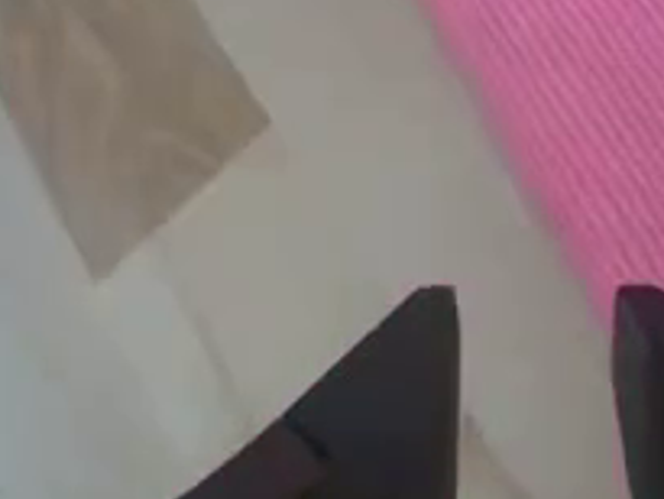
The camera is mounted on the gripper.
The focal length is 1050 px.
what's the real distance pixel (487, 448) to pixel (506, 14)
(Unit: millimeters) Number only.
Answer:
70
how far away is pixel (406, 338) from the camera in this shot
(Unit: millimeters) Number only.
Answer:
90
Distance from camera to pixel (487, 448): does it exceed 300 mm? Yes or no?
Answer:
No
Tell me the distance from the viewpoint to pixel (523, 196). (Unit: millimeters) Number only.
Answer:
163
Depth reading at pixel (98, 170), in millimeters? Number only.
Answer:
208
What's the distance to pixel (506, 30) from the camera position, in millimeters? Number only.
Answer:
170
